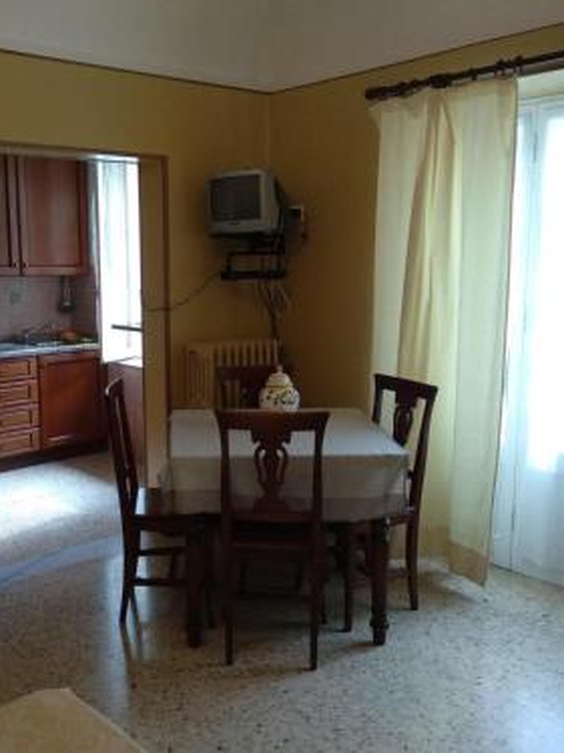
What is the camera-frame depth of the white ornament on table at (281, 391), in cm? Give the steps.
Opposite edges: (279, 365), (279, 411)
Physical size across the line of sight ~ 20.1 cm
Size in the image = 411 - 365 = 46 px
Focal length ~ 780 px
Depth = focal length * physical size / size in the image = 780 * 20.1 / 46 = 340.8 cm
